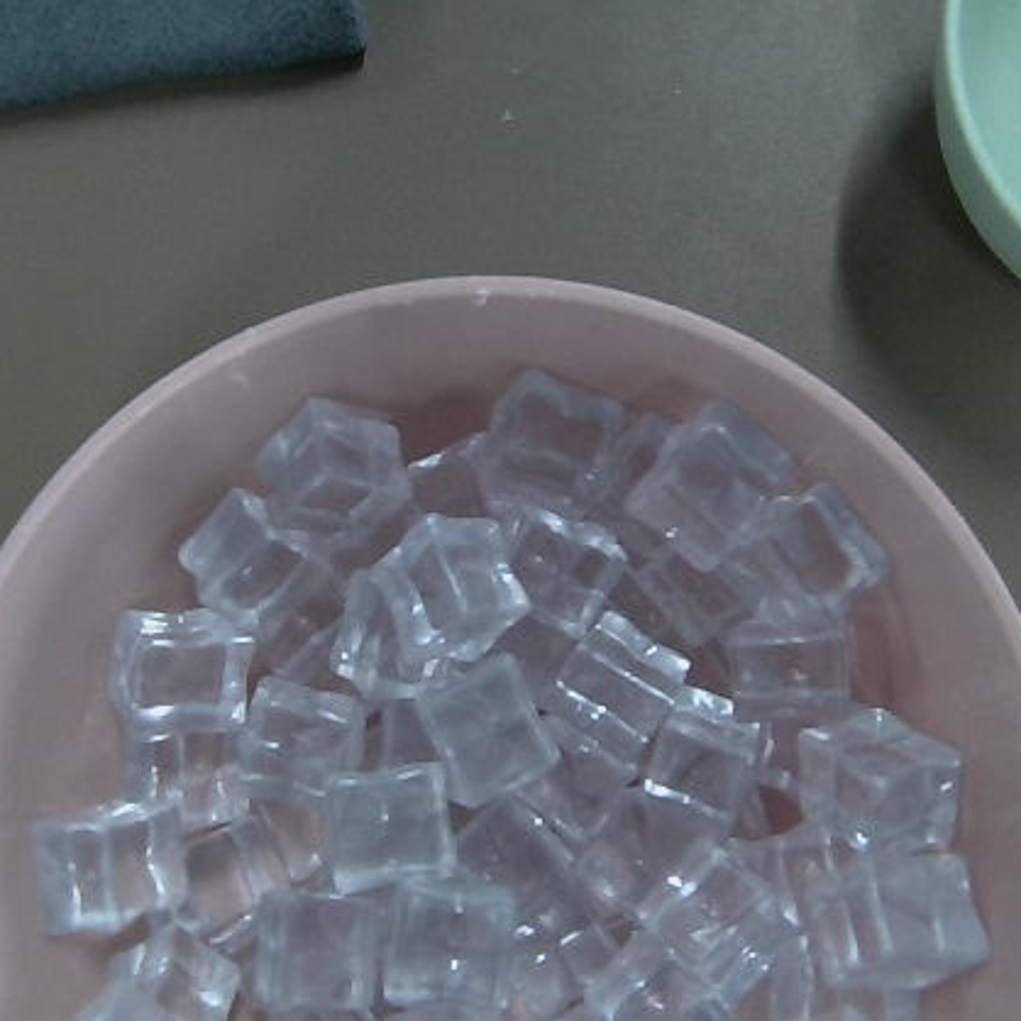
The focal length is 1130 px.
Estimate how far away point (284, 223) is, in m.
0.308
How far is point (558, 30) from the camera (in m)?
0.310
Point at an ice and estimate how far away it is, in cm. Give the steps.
Pixel: (111, 861)
Edge pixels: (38, 874), (181, 860)
Apparent size = √((181 - 38)² + (874 - 860)²) = 144 px
Real size ≈ 2.7 cm
Distance = focal length × real size / apparent size = 1130 × 2.7 / 144 = 21.2 cm
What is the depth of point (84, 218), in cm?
31.1
